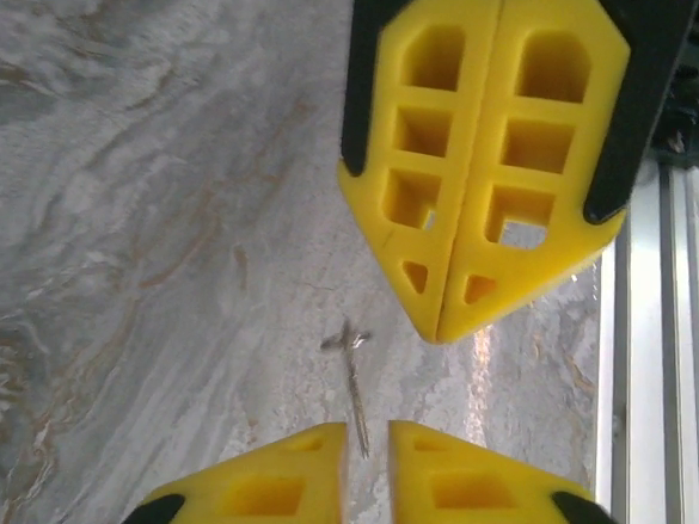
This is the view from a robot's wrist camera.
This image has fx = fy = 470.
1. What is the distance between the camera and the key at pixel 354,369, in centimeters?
23.2 centimeters
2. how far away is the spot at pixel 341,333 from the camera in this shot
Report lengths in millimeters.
237 millimeters
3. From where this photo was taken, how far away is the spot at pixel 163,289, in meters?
0.233 meters
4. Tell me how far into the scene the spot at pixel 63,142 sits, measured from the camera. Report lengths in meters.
0.253 meters
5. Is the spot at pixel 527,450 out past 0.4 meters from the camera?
no
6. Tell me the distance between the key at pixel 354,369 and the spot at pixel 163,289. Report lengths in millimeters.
103 millimeters
